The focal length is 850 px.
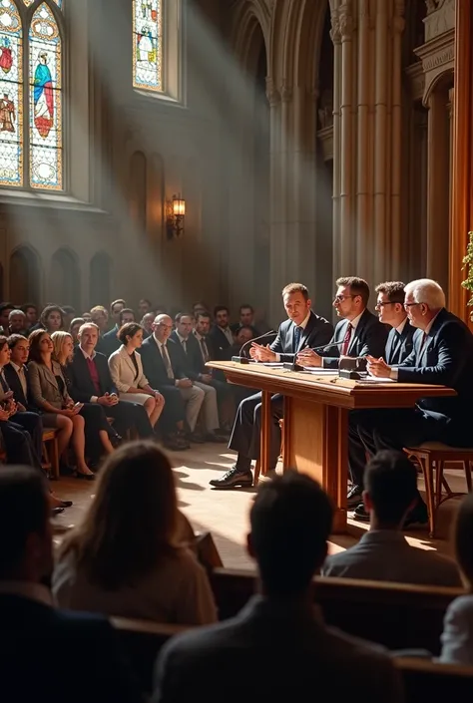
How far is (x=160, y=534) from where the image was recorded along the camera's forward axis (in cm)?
203

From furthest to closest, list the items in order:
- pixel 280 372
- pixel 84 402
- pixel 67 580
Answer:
pixel 84 402
pixel 280 372
pixel 67 580

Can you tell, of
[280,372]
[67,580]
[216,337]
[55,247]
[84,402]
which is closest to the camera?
[67,580]

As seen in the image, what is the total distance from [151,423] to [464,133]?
3.98m

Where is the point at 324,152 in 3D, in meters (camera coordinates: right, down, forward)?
(1.47, -3.32, 14.23)

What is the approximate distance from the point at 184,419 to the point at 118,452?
7202 millimetres

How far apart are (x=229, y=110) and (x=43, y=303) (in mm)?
5120

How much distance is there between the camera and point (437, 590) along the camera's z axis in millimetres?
2037

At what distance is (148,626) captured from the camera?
171 centimetres

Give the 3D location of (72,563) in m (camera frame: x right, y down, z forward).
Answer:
(-0.40, 0.52, 2.09)

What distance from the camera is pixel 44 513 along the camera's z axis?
5.33 feet

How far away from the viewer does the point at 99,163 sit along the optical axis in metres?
14.2

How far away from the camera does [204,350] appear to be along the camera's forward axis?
400 inches

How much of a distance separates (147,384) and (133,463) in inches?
262

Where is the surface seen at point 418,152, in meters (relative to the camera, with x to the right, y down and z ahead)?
(2.60, -2.85, 12.20)

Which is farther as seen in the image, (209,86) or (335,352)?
(209,86)

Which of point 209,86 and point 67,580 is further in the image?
point 209,86

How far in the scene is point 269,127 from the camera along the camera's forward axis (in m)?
15.3

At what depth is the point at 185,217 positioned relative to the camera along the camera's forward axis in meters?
15.4

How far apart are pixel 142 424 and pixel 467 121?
4.04 m

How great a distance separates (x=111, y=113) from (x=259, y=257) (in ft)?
12.7

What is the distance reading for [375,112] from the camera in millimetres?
11594

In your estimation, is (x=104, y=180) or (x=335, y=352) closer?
(x=335, y=352)
